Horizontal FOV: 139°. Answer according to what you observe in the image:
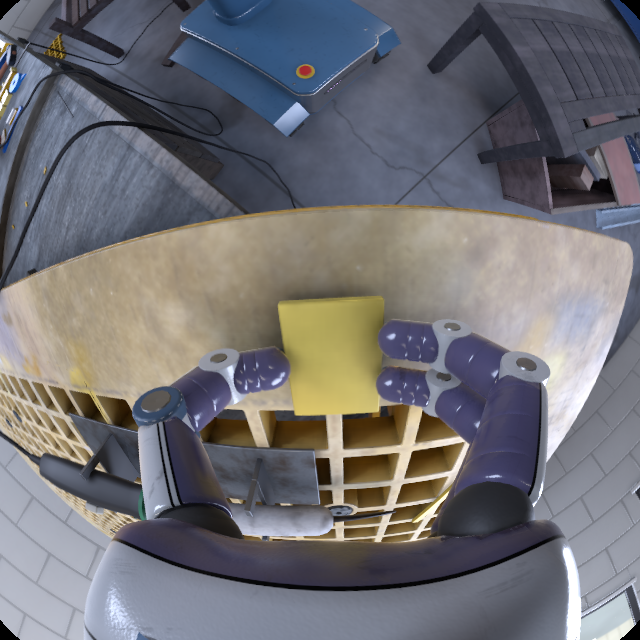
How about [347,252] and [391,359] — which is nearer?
[347,252]

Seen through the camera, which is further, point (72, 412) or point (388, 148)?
point (388, 148)

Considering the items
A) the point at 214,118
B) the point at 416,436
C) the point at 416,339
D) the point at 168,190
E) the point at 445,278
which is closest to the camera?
the point at 416,339

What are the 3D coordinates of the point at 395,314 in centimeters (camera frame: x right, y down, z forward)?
(3.6, -0.3, 12.3)

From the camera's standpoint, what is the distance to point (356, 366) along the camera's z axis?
0.118 meters

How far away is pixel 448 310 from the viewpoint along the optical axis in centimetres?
12.1

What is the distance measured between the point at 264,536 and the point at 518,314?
0.228m

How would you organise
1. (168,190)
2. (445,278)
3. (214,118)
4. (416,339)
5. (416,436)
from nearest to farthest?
1. (416,339)
2. (445,278)
3. (416,436)
4. (168,190)
5. (214,118)

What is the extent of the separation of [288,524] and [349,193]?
0.928 m

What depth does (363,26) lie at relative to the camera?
391mm

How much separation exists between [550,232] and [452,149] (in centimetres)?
95.2

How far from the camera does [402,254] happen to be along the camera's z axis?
0.362 feet

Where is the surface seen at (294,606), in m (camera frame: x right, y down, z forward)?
(-0.003, 0.030, 0.016)

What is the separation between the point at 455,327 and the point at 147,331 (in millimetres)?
156

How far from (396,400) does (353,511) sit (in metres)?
0.188

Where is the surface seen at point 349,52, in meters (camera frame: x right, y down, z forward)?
(0.078, -0.705, 0.438)

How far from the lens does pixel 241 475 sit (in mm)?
179

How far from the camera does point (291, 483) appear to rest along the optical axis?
7.08 inches

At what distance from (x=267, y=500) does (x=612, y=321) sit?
313 mm

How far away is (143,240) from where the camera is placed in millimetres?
108

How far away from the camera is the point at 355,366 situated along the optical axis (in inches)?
4.65

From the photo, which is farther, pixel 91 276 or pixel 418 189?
pixel 418 189

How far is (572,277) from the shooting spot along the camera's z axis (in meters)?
0.109
